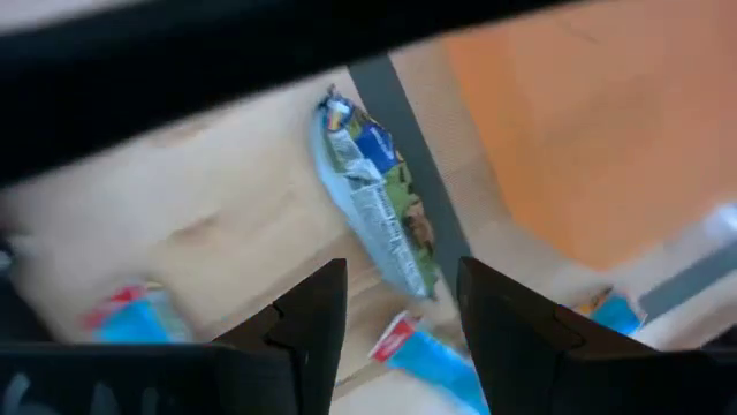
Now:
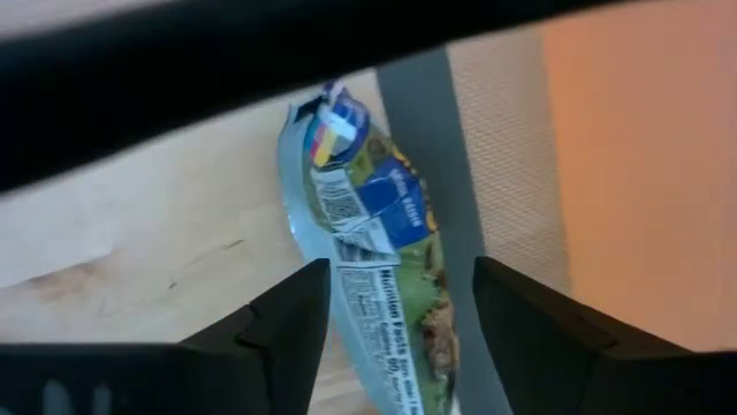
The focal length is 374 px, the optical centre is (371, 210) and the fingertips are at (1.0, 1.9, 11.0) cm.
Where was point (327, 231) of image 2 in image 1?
[342, 172]
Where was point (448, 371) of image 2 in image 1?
[426, 240]
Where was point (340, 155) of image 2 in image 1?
[343, 121]
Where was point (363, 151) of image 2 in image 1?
[353, 118]
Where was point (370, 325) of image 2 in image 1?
[376, 224]
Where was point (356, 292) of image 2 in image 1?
[364, 206]
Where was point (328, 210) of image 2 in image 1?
[341, 157]
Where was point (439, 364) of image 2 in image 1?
[420, 237]
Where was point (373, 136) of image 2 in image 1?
[358, 111]
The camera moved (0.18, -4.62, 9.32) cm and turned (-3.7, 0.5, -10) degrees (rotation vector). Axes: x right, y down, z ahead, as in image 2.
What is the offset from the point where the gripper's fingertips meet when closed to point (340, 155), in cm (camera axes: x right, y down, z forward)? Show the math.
Match in image 1: (343, 121)
Lens distortion: small
With the camera's turn undone = (343, 121) rotated by (3.7, -0.5, 10) degrees = (358, 91)
Parallax in y = 91 - 155 = -64 px
Pixels from centre = 91 - 210 = -119 px
Depth = (focal length * move down - pixels from centre * move ahead) / parallax = (374 * (-4.62) - (-119) * 9.32) / (-64) = (-1727.88 - (-1109.08)) / (-64) = -618.8 / (-64) = 9.7 cm
Right of the camera = (x - centre x) * depth / focal length = (340 - 371) * 9.7 / 374 = -0.8 cm
Down from the camera = (y - centre y) * depth / focal length = (155 - 210) * 9.7 / 374 = -1.4 cm
Offset = (right, down, depth) - fingertips = (-0.8, -1.4, 9.7) - (1.0, 1.9, 11.0) = (-1.8, -3.3, -1.3) cm
Between the fingers? no
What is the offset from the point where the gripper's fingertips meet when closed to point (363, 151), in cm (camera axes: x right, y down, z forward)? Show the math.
Match in image 1: (353, 118)
Lens distortion: small
With the camera's turn undone = (353, 118) rotated by (3.7, -0.5, 10) degrees = (368, 90)
Parallax in y = 90 - 151 = -61 px
Pixels from centre = 90 - 210 = -120 px
Depth = (focal length * move down - pixels from centre * move ahead) / parallax = (374 * (-4.62) - (-120) * 9.32) / (-61) = (-1727.88 - (-1118.4)) / (-61) = -609.48 / (-61) = 10.0 cm
Right of the camera = (x - centre x) * depth / focal length = (363 - 371) * 10.0 / 374 = -0.2 cm
Down from the camera = (y - centre y) * depth / focal length = (151 - 210) * 10.0 / 374 = -1.6 cm
Offset = (right, down, depth) - fingertips = (-0.2, -1.6, 10.0) - (1.0, 1.9, 11.0) = (-1.2, -3.5, -1.0) cm
Between the fingers? no
